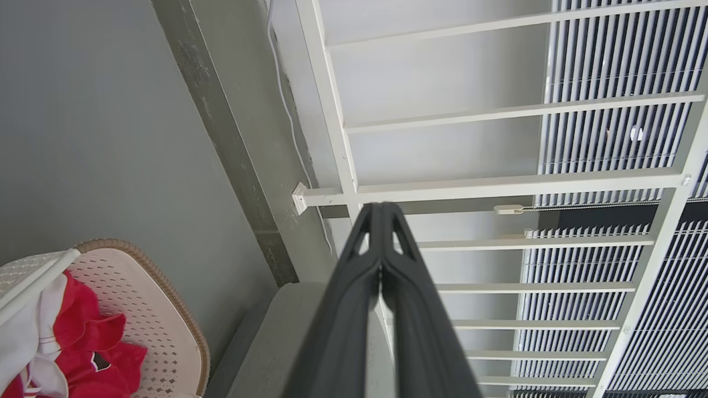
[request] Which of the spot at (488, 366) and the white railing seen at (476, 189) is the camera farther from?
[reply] spot at (488, 366)
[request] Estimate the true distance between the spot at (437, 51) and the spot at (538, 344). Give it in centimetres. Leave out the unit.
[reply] 105.0
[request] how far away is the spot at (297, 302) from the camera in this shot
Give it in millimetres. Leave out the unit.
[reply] 713
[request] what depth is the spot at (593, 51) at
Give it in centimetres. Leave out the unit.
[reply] 66.5
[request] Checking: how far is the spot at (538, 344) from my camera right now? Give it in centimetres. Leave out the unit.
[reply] 113.5
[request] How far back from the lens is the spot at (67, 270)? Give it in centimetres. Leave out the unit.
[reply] 39.7
